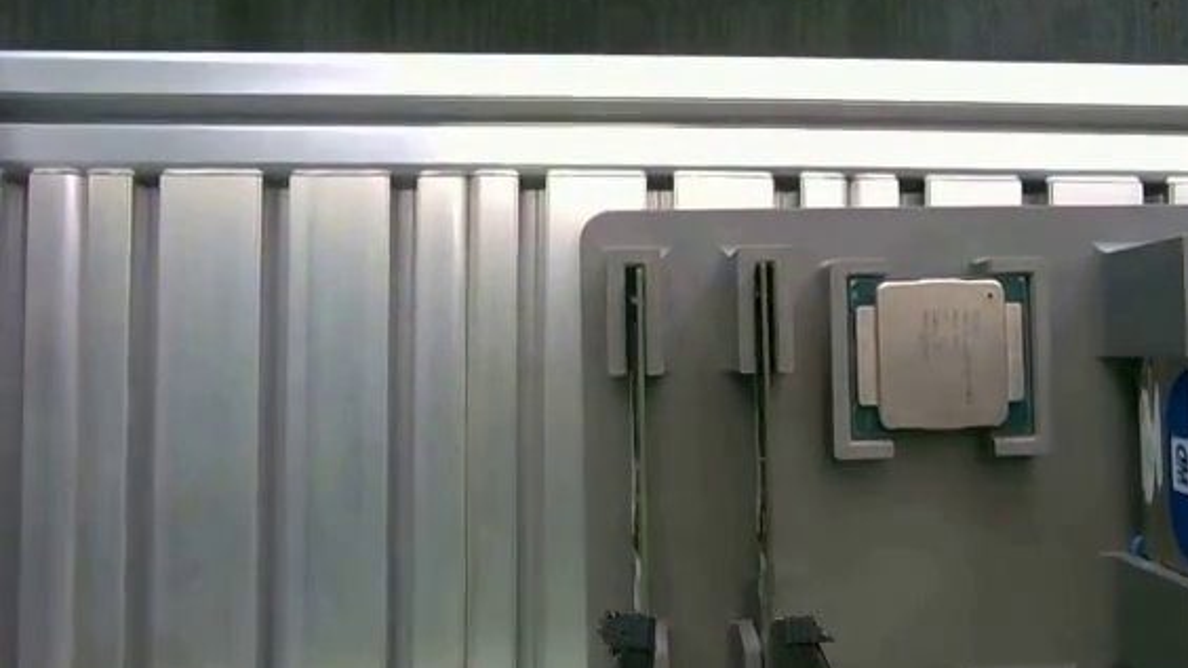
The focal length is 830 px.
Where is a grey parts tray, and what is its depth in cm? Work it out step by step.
Pixel: (938, 548)
Edges: (589, 496), (1138, 489)
Apparent size = sqrt((1138 - 589)^2 + (496 - 489)^2) = 549 px
Real size ≈ 16.9 cm
Depth = focal length * real size / apparent size = 830 * 16.9 / 549 = 25.6 cm
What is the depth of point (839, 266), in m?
0.24
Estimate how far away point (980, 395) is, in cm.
23.9
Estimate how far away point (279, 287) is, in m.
0.26
